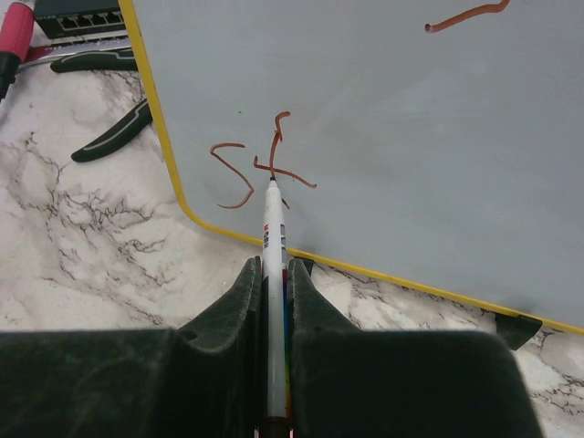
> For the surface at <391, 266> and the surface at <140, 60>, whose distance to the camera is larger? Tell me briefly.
It's the surface at <391, 266>.
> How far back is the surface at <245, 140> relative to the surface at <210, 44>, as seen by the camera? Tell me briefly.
It's 3.4 cm deeper.
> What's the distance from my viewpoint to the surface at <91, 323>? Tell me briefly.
24.7 cm or so.
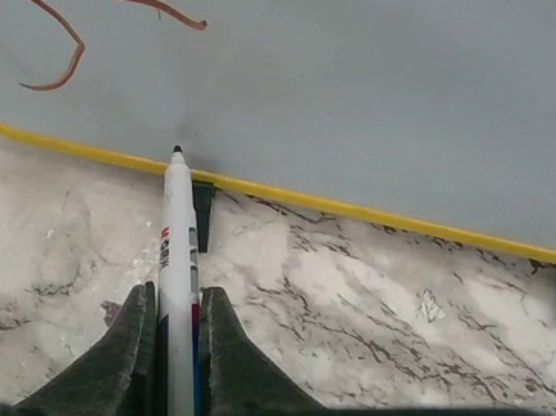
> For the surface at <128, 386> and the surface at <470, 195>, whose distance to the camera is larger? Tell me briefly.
It's the surface at <470, 195>.
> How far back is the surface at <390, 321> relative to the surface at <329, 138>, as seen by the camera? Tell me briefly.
It's 3.2 cm deeper.
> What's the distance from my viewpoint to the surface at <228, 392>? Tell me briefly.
8.4 cm or so.
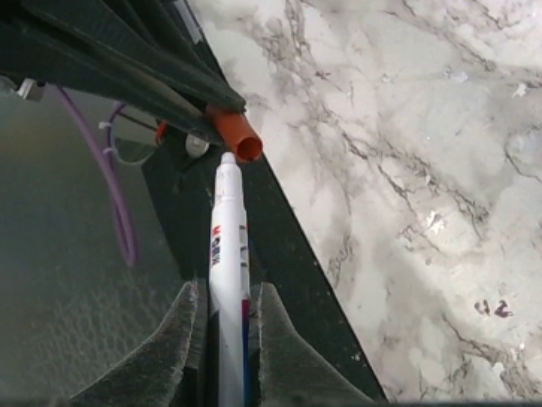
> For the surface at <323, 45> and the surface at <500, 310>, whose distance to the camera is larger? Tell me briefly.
It's the surface at <323, 45>.
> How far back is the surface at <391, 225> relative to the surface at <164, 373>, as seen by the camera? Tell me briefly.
It's 30.8 cm deeper.
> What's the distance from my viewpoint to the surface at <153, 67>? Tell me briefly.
20.7 cm or so.
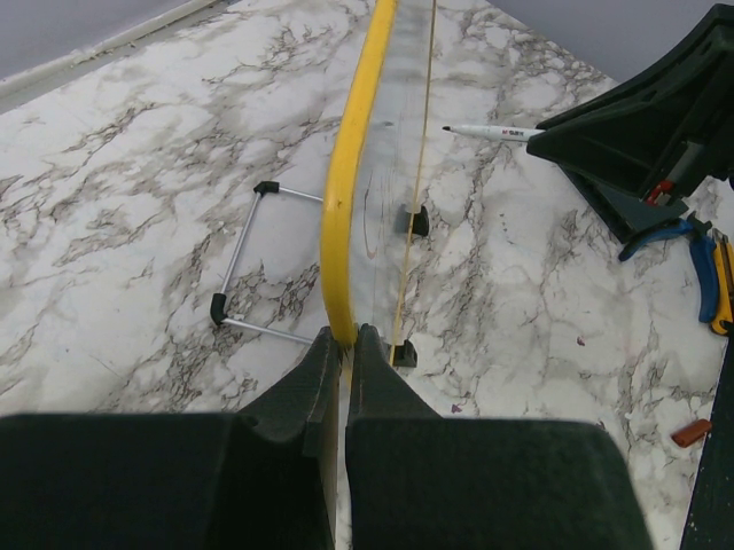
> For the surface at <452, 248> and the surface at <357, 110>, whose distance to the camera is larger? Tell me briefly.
It's the surface at <452, 248>.
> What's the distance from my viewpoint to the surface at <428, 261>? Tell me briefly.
43.9 cm or so.
